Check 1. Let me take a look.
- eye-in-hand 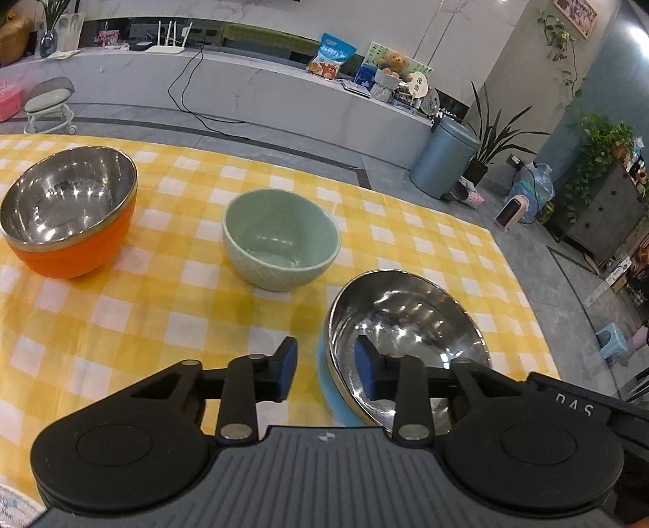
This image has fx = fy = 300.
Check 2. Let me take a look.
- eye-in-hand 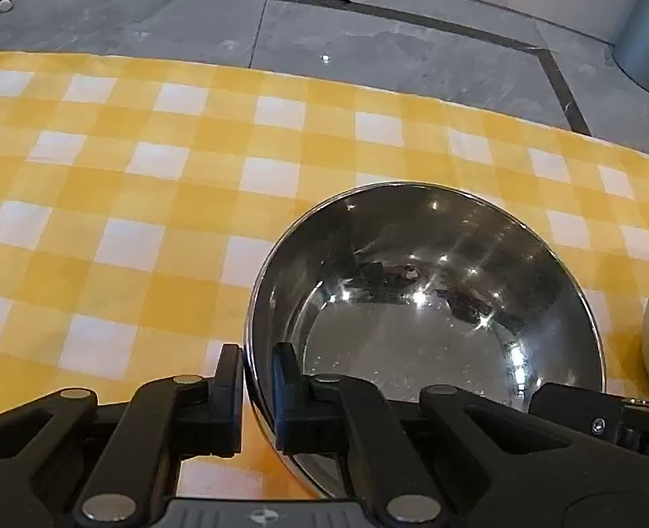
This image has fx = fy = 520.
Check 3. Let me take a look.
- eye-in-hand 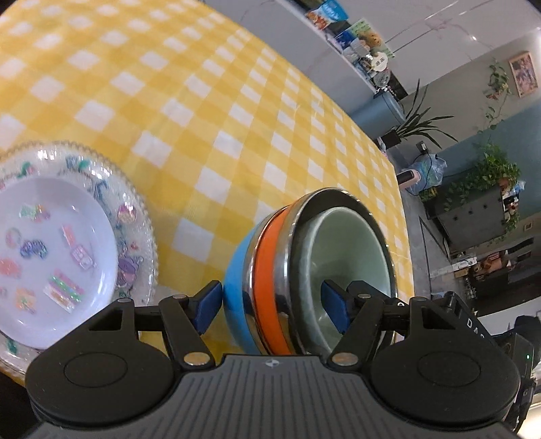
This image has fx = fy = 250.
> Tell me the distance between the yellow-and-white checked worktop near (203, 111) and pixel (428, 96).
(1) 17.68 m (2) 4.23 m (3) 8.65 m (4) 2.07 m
4
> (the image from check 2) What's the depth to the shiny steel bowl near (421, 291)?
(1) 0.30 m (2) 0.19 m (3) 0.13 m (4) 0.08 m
2
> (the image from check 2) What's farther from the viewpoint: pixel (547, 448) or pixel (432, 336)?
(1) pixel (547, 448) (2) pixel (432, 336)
2
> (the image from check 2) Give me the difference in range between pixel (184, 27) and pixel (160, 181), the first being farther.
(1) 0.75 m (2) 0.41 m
1
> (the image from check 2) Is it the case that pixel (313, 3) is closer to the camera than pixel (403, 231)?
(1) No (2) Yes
1
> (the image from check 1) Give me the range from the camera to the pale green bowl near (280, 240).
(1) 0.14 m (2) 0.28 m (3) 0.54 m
2
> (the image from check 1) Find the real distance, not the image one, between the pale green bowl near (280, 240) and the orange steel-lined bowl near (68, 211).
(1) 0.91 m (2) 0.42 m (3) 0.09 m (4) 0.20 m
4
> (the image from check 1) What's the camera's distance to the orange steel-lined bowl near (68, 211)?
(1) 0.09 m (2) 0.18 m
2
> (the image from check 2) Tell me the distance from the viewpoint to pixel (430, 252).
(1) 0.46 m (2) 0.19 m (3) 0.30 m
2
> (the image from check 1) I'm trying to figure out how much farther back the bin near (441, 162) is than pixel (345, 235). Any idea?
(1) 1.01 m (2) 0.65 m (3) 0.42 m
1
